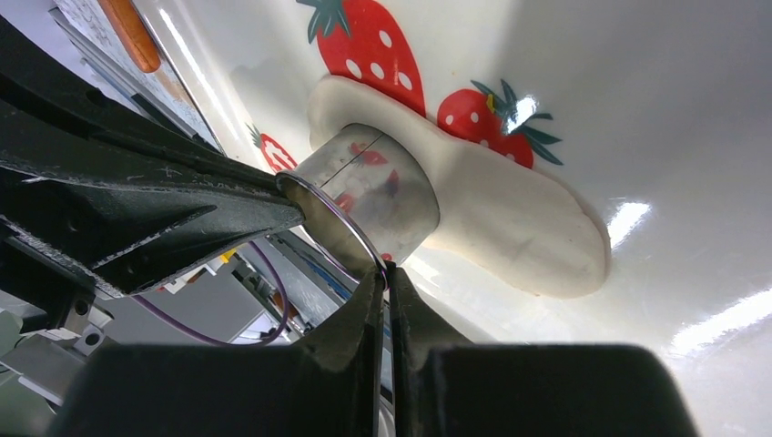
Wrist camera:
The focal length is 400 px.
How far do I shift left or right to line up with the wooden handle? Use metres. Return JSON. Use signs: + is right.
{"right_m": -0.171}
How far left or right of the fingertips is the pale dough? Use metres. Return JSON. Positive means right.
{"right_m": 0.040}
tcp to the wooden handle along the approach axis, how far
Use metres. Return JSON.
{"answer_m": 0.183}
